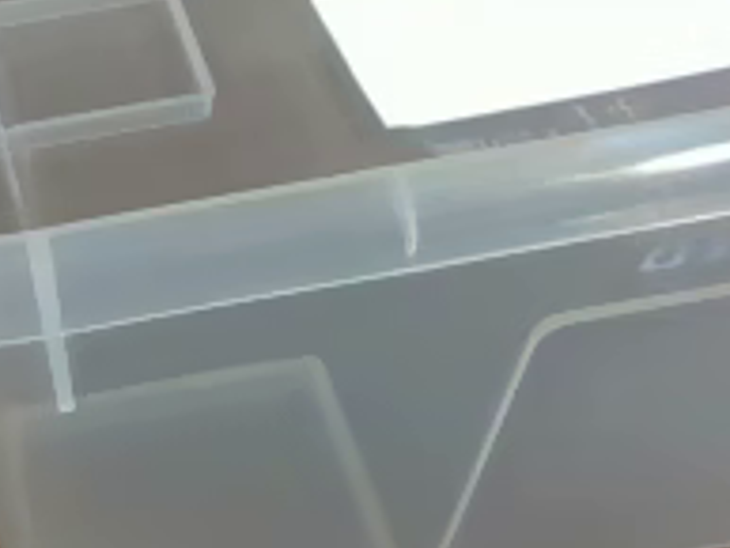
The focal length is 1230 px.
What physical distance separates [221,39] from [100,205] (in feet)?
0.27

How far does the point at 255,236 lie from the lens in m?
0.15

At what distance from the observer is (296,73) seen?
0.38 metres

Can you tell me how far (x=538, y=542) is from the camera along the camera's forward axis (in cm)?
24.7

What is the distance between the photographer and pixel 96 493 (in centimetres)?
18.8

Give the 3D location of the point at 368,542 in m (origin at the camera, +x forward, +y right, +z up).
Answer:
(0.223, -0.001, -0.047)

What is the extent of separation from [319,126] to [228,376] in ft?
0.64

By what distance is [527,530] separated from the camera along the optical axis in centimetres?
24.2

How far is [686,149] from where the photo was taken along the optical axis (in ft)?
0.53

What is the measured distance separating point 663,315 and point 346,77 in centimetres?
19.6

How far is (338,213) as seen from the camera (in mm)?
151

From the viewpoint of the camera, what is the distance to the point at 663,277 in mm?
191

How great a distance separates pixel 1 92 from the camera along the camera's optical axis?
37.0cm

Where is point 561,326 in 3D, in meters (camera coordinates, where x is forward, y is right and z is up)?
(0.192, 0.027, -0.008)

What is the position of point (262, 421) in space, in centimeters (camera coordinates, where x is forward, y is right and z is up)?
(18.5, -1.6, -2.2)
